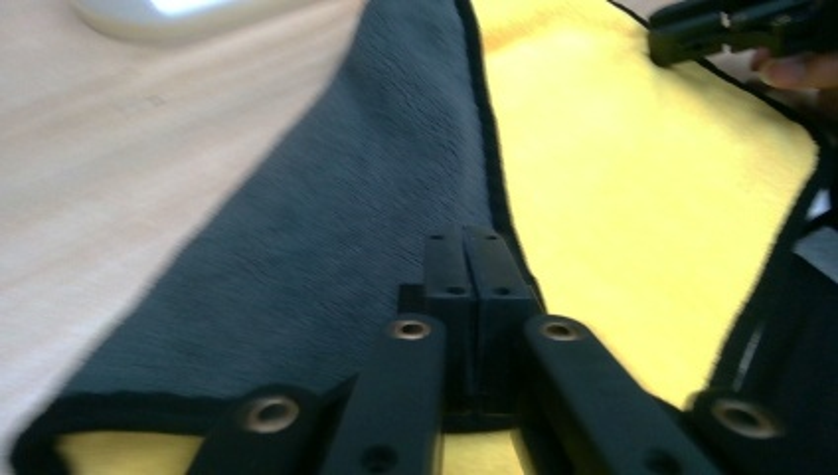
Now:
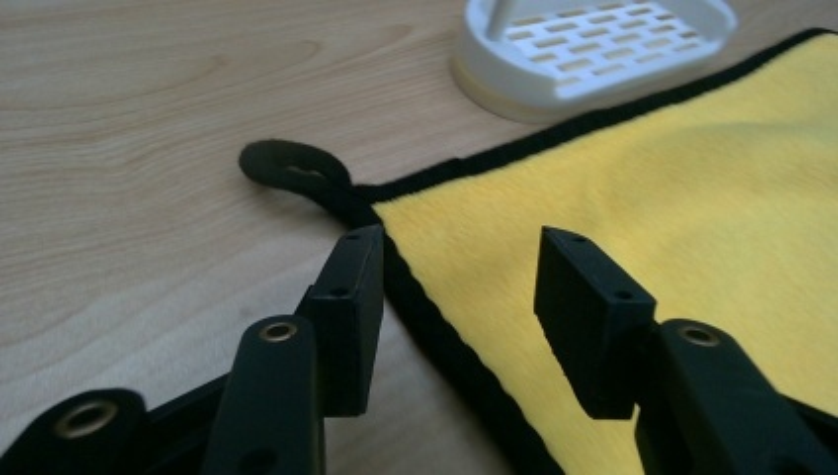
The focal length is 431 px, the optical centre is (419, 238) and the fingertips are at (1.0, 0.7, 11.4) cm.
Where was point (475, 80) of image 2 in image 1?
[87, 10]
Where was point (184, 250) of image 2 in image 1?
out of view
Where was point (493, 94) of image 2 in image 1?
[103, 18]
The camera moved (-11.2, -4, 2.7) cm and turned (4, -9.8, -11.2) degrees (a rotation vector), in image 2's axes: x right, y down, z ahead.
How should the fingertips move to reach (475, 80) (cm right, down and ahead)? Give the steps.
In image 1: (87, 10)
Lens distortion: small
Without the rotation = (87, 10) rotated by (-4, 9.8, 11.2) degrees = (240, 21)
Shift in x = 240 − 475 = -235 px
Pixels from centre = 240 − 419 = -179 px
Depth = (focal length × move right − pixels from centre × move ahead) / shift = (431 × (-11.2) − (-179) × 2.7) / (-235) = (-4827.2 − (-483.3)) / (-235) = -4343.9 / (-235) = 18.5 cm
Right of the camera = (x − centre x) × depth / focal length = (475 − 419) × 18.5 / 431 = 2.4 cm
Down from the camera = (y − centre y) × depth / focal length = (80 − 238) × 18.5 / 431 = -6.8 cm
Offset = (right, down, depth) − fingertips = (2.4, -6.8, 18.5) − (1.0, 0.7, 11.4) = (1.4, -7.5, 7.1) cm
Between the fingers? no
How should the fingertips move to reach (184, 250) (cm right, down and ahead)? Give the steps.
In image 1: out of view, so can't triangulate
Depth ≈ 12.9 cm
Right of the camera = (x − centre x) × depth / focal length = (184 − 419) × 12.9 / 431 = -7.0 cm
Down from the camera = (y − centre y) × depth / focal length = (250 − 238) × 12.9 / 431 = 0.4 cm
Offset = (right, down, depth) − fingertips = (-7.0, 0.4, 12.9) − (1.0, 0.7, 11.4) = (-8.0, -0.3, 1.5) cm
Between the fingers? no
